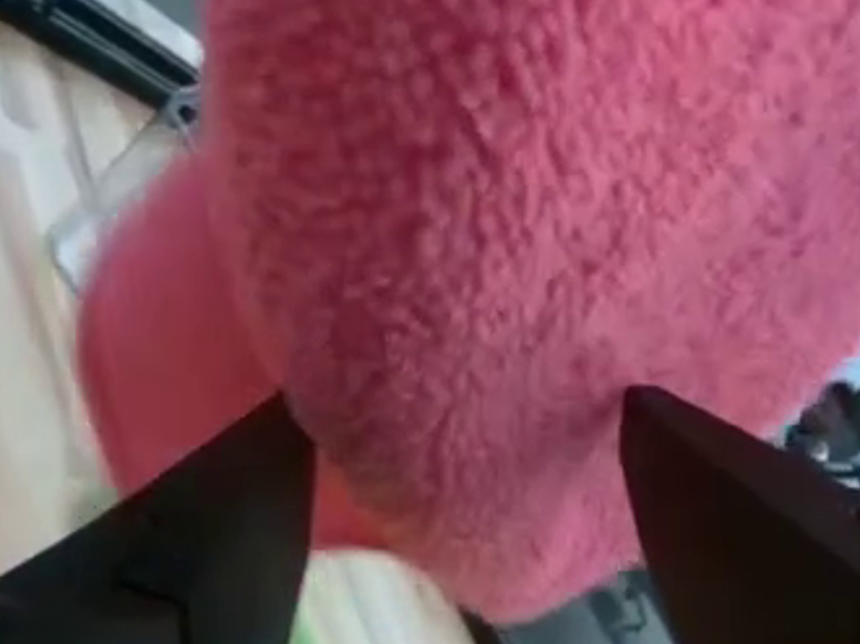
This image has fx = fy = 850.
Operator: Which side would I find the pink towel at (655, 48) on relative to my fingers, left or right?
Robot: right
